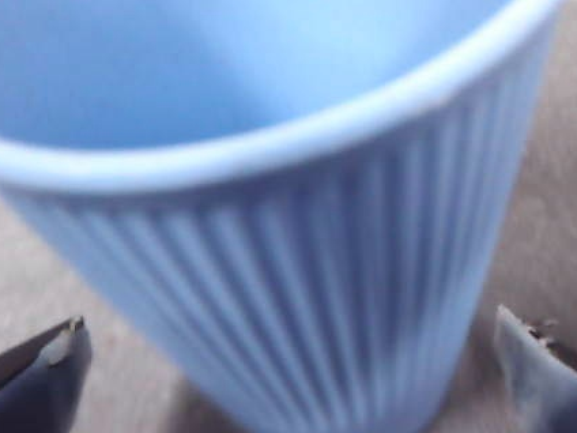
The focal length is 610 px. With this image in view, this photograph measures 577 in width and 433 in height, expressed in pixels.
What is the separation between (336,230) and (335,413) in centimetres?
5.3

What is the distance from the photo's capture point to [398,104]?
0.173 feet

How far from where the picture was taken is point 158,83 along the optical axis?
0.118 m

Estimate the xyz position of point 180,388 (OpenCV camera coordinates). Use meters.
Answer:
(-0.028, 0.045, 0.160)

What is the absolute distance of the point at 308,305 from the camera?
7.2 centimetres

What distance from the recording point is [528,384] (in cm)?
12.0

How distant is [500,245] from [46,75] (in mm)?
127

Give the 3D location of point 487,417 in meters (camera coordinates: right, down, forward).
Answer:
(0.046, 0.046, 0.141)

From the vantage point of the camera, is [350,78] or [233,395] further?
[350,78]

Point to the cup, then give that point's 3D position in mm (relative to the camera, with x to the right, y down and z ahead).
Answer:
[301,259], at (1, 4, 64)

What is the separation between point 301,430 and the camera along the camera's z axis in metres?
0.113

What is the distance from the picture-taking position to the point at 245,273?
6.5 centimetres

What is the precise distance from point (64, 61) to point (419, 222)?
6.5 cm

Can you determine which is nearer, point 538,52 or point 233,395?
point 538,52

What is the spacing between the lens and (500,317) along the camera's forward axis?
144 mm

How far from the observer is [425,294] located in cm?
8.0

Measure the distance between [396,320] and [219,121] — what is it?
0.067 m

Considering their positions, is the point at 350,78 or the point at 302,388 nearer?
the point at 302,388
